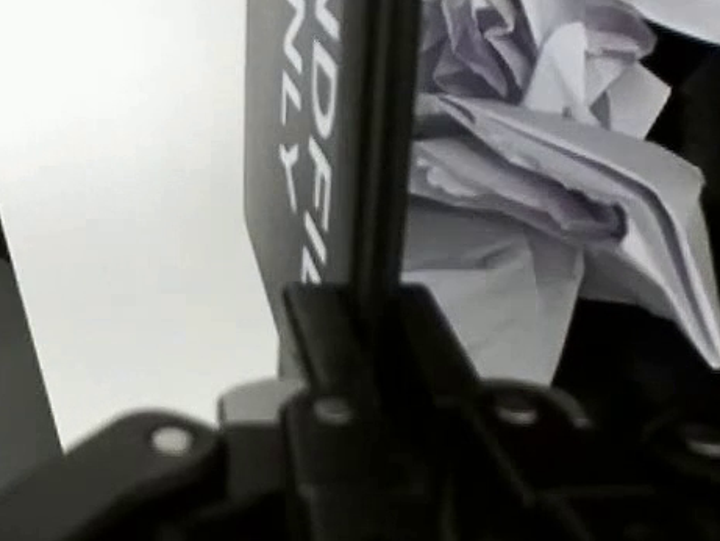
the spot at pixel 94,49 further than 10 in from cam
Yes

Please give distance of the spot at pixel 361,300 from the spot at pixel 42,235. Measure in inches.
~12.5 in

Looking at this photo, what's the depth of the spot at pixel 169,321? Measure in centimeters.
~49.1 cm

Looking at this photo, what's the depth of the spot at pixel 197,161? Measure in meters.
~0.468 m

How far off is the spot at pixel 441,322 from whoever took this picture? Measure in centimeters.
~16.0 cm

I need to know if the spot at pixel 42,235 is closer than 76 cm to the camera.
Yes

